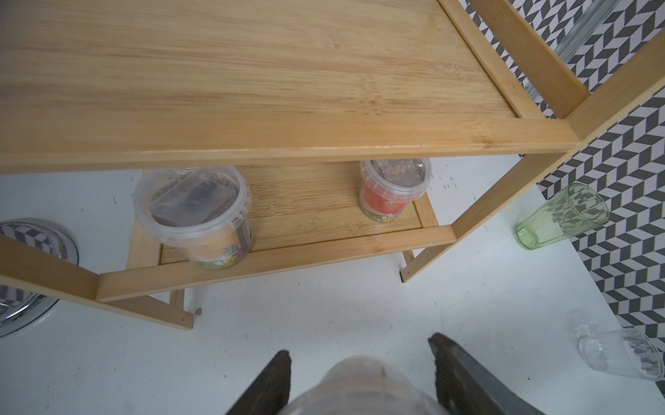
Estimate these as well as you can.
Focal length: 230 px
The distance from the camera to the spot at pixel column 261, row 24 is 14.1 cm.
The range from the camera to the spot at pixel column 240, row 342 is 33.3 cm.
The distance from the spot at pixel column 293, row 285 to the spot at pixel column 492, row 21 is 38.8 cm.
